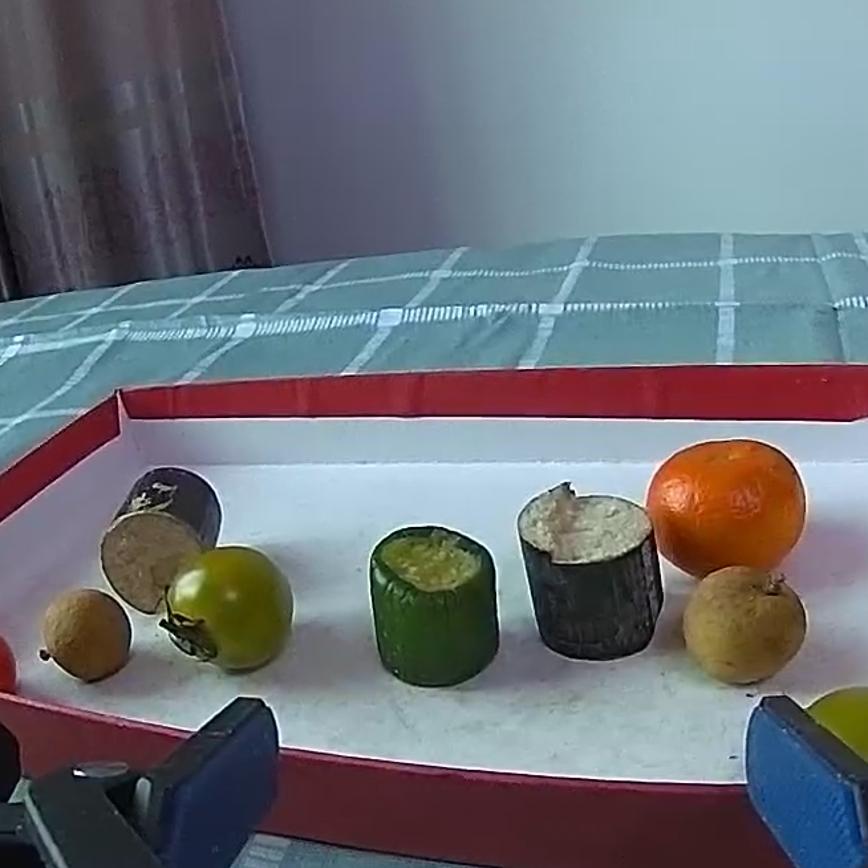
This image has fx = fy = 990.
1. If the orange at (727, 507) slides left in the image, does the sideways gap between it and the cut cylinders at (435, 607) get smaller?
Yes
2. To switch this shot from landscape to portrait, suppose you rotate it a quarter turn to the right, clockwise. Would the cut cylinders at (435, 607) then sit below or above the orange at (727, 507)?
Above
